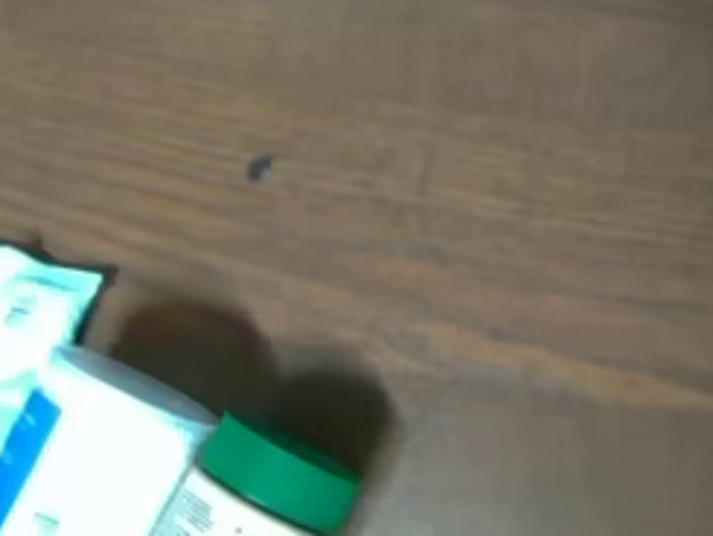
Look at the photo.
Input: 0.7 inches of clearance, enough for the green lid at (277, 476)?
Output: no
